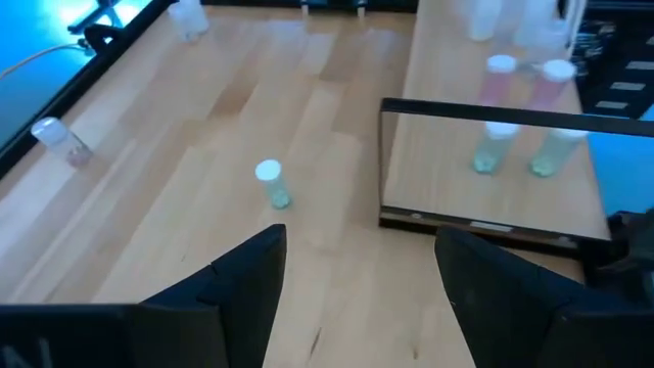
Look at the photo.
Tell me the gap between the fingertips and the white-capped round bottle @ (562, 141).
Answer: 26.7 cm
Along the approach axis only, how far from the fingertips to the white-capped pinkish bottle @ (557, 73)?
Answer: 24.0 cm
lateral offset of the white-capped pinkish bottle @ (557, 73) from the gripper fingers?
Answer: 20.9 cm right
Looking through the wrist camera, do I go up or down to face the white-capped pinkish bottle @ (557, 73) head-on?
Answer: up
